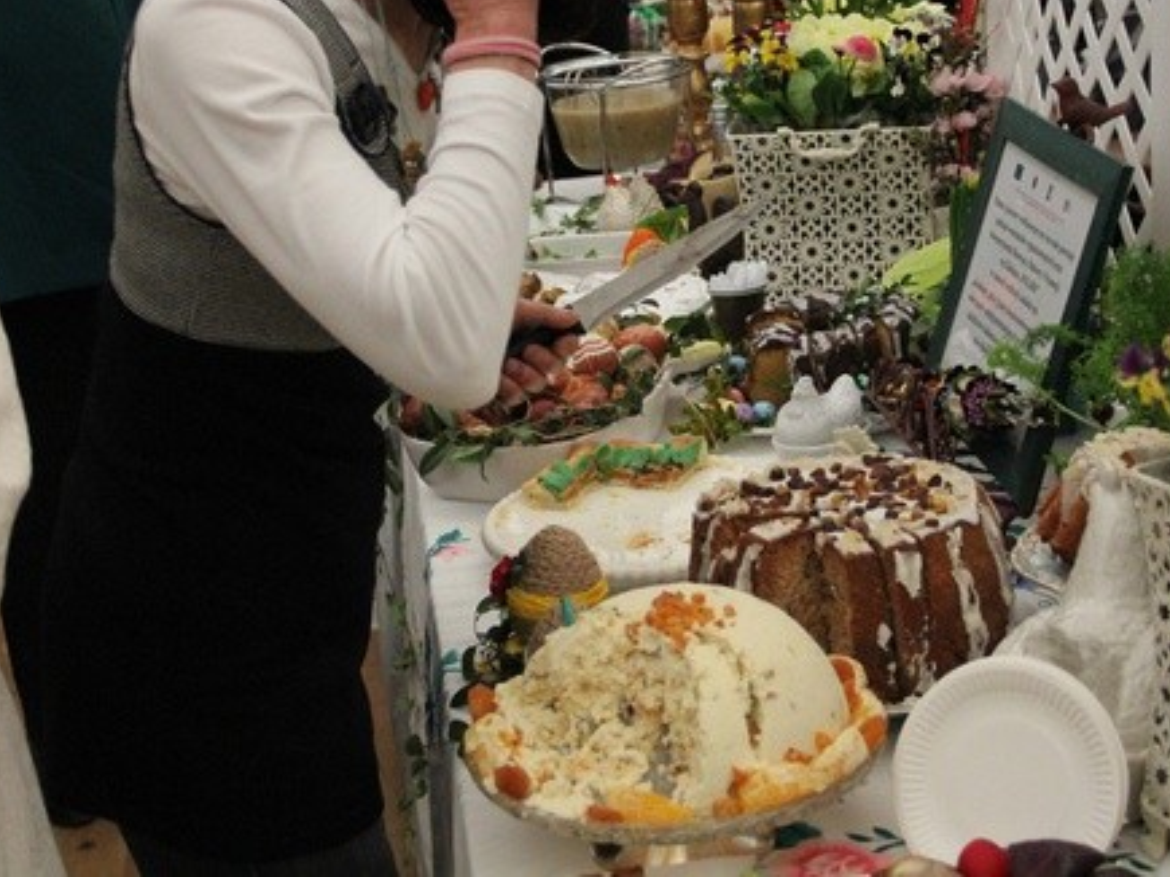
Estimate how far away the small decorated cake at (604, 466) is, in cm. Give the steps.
Opposite edges: (522, 488), (708, 452)
Physical span ≈ 16.2 cm
Span in the image = sqrt((708 - 522)^2 + (488 - 452)^2) = 189 px
Focal length ≈ 1890 px
Depth = focal length * physical span / span in the image = 1890 * 16.2 / 189 = 162.0 cm
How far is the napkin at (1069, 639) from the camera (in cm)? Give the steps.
Opposite edges: (1128, 481), (1128, 817)
Physical span ≈ 19.4 cm
Span in the image = 817 - 481 = 336 px
Depth = focal length * physical span / span in the image = 1890 * 19.4 / 336 = 109.1 cm
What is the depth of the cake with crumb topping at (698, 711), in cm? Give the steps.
Opposite edges: (462, 745), (865, 674)
Physical span ≈ 23.4 cm
Span in the image = sqrt((865 - 462)^2 + (745 - 674)^2) = 409 px
Depth = focal length * physical span / span in the image = 1890 * 23.4 / 409 = 108.1 cm
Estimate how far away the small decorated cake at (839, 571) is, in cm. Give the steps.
Opposite edges: (688, 575), (1010, 575)
Physical span ≈ 20.6 cm
Span in the image = 1010 - 688 = 322 px
Depth = focal length * physical span / span in the image = 1890 * 20.6 / 322 = 120.9 cm
